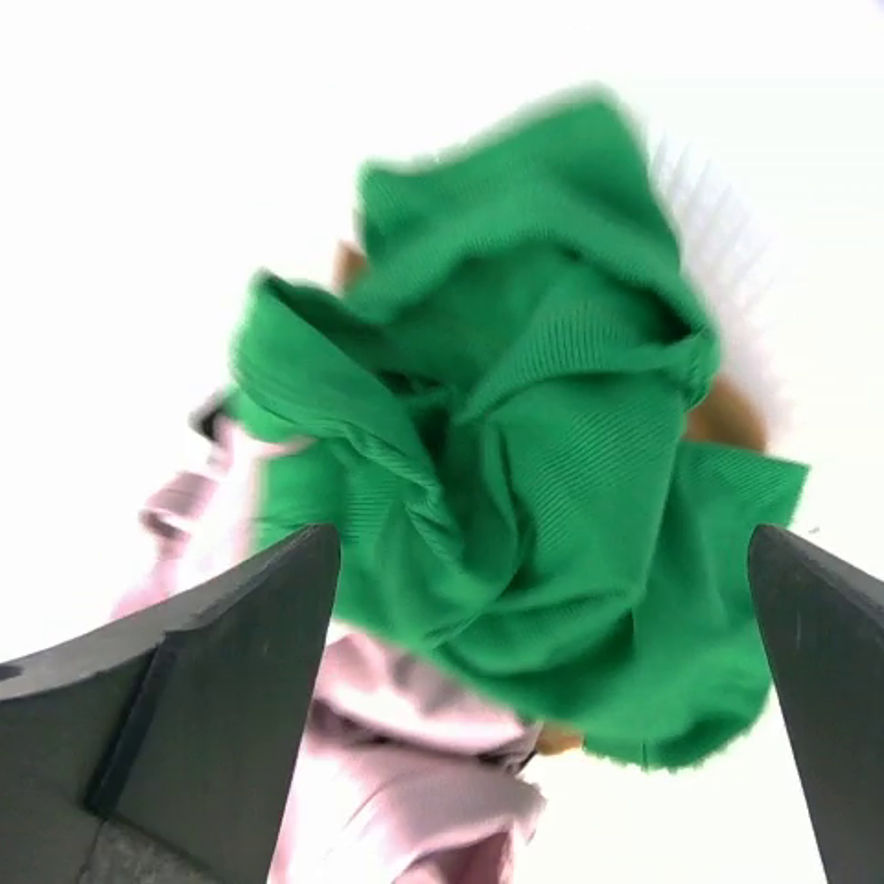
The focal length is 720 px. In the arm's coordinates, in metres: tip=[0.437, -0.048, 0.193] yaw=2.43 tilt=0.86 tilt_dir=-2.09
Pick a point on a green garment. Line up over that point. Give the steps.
Green garment: at (496, 387)
Where the gripper would land: (580, 517)
Offset right in the picture ≈ -0.024 m
Offset up in the picture ≈ 0.036 m
Picture right, in the arm's axes = (cos(yaw), sin(yaw)) = (cos(2.43), sin(2.43)) = (-0.757, 0.653)
Picture up, in the arm's axes = (-sin(yaw), cos(yaw)) = (-0.653, -0.757)
Move = offset right * picture right + offset up * picture up = -0.024 * (-0.757, 0.653) + 0.036 * (-0.653, -0.757) = (-0.005, -0.043) m
Goal = tip + move = (0.437, -0.048) + (-0.005, -0.043) = (0.432, -0.091) m
Distance to move = sqrt((-0.005)^2 + (-0.043)^2) = 0.043 m
Lined up already (within 0.02 m)? 0.043 >= 0.02, so no
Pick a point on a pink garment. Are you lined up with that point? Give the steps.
Pink garment: at (406, 790)
Where the gripper would land: (580, 517)
Offset right in the picture ≈ -0.061 m
Offset up in the picture ≈ -0.092 m
Picture right, in the arm's axes = (cos(yaw), sin(yaw)) = (cos(2.43), sin(2.43)) = (-0.757, 0.653)
Picture up, in the arm's axes = (-sin(yaw), cos(yaw)) = (-0.653, -0.757)
Move = offset right * picture right + offset up * picture up = -0.061 * (-0.757, 0.653) + (-0.092) * (-0.653, -0.757) = (0.106, 0.030) m
Goal = tip + move = (0.437, -0.048) + (0.106, 0.030) = (0.543, -0.018) m
Distance to move = sqrt(0.106^2 + 0.030^2) = 0.110 m
Lined up (within 0.02 m)? 0.110 >= 0.02, so no
